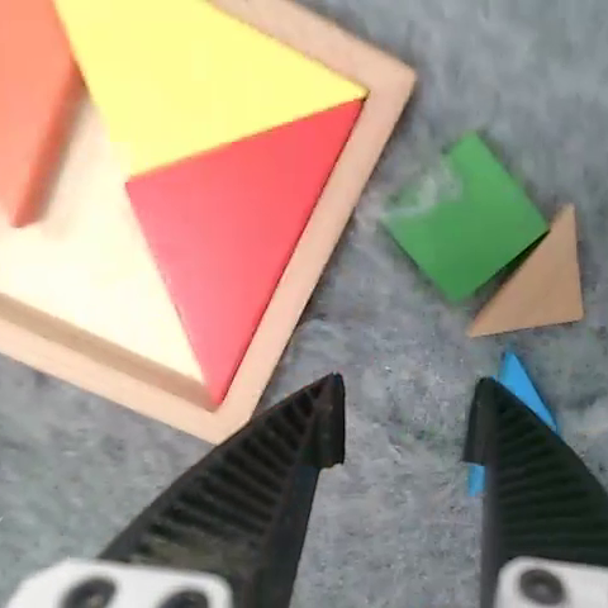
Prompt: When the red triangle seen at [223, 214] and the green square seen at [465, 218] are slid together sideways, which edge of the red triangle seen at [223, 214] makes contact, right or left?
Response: right

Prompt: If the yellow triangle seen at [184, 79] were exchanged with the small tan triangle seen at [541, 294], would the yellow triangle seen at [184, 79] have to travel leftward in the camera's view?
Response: no

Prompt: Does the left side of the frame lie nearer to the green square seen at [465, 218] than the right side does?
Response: no

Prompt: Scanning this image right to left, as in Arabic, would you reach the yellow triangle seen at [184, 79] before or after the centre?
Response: after

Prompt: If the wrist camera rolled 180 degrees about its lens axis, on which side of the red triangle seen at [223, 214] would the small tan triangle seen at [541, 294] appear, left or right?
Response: left

